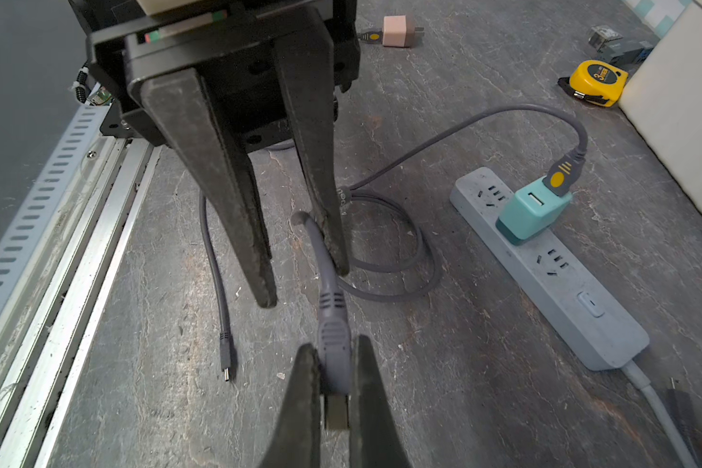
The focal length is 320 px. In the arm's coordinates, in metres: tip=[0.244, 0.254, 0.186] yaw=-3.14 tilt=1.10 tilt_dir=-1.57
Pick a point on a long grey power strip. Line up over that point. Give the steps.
Long grey power strip: pixel (570, 288)
Going straight down, the gripper lands at: (328, 371)
Offset right in the image ≈ 0.195 m
Offset up in the image ≈ 0.078 m
Image right, in the arm's axes = (cos(yaw), sin(yaw)) = (cos(-3.14), sin(-3.14)) = (-1.000, -0.002)
Image up, in the arm's axes = (-sin(yaw), cos(yaw)) = (0.002, -1.000)
Move = offset right * image right + offset up * image up = 0.195 * (-1.000, -0.002) + 0.078 * (0.002, -1.000) = (-0.195, -0.078) m
New position = tip + move = (0.244, 0.254) + (-0.195, -0.078) = (0.049, 0.176) m
Distance to move = sqrt((-0.195)^2 + (-0.078)^2) = 0.210 m
Lined up before moving (within 0.02 m)? 0.210 >= 0.02, so no
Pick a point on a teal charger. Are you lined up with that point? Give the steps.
Teal charger: pixel (529, 213)
Going straight down, the gripper lands at: (328, 371)
Offset right in the image ≈ 0.155 m
Offset up in the image ≈ 0.117 m
Image right, in the arm's axes = (cos(yaw), sin(yaw)) = (cos(-3.14), sin(-3.14)) = (-1.000, -0.002)
Image up, in the arm's axes = (-sin(yaw), cos(yaw)) = (0.002, -1.000)
Move = offset right * image right + offset up * image up = 0.155 * (-1.000, -0.002) + 0.117 * (0.002, -1.000) = (-0.155, -0.117) m
New position = tip + move = (0.244, 0.254) + (-0.155, -0.117) = (0.089, 0.137) m
Distance to move = sqrt((-0.155)^2 + (-0.117)^2) = 0.194 m
Lined up (within 0.02 m)? 0.194 >= 0.02, so no
